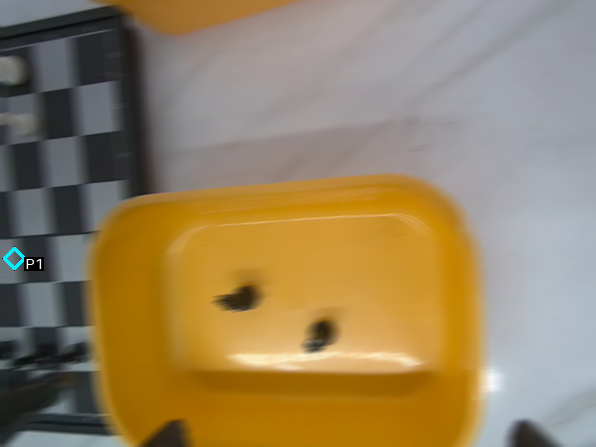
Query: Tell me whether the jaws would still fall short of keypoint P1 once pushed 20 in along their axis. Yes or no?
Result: No
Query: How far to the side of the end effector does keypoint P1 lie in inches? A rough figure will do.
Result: Roughly 11 in left.
